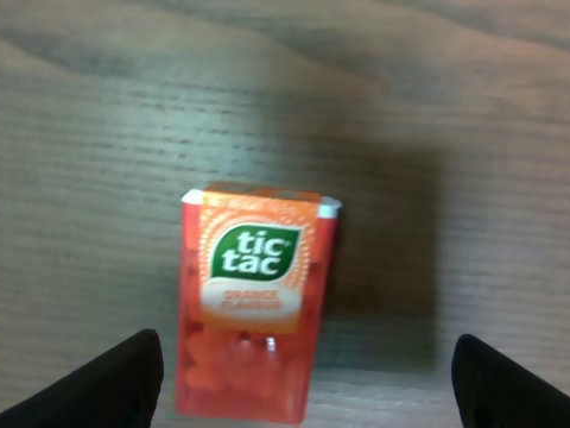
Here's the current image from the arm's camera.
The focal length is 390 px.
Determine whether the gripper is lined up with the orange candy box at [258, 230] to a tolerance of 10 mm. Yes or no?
no
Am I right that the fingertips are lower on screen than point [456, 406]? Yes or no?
no
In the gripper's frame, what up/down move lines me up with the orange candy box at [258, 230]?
2.9 cm up
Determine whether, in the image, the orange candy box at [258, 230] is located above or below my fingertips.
above
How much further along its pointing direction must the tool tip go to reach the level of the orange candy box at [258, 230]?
1.3 cm
